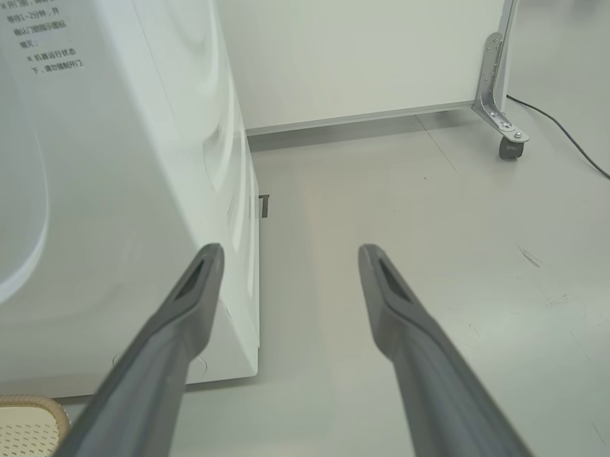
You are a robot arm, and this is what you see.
- Less than 770mm from the camera: is that where the spot at x=563, y=251 is? (Y/N)
- Y
- how far away is the spot at x=488, y=132 from the camera in this shot
Roughly is fine. Reply in plain English.
- 838mm, roughly.
- Which of these two is further from the camera: the caster at x=509, y=145, the white washing machine at x=109, y=182? Reply in plain English.
- My answer is the caster.
- Give the 3D distance separating the white washing machine at x=109, y=182 and the spot at x=177, y=211. Roughly is fine. Reply in plain English.
- About 46mm.
- Say the depth of the spot at x=577, y=196. Roughly is fine. Reply in plain English.
- Looks like 633mm.
- Depth of the spot at x=139, y=121 from the viewer? Roughly is fine. Reply in plain English.
- Approximately 193mm.
- What's the spatial distance between the spot at x=139, y=121 and the caster at x=509, y=145? Roughly is fine. Reply in plain English.
- The distance is about 737mm.
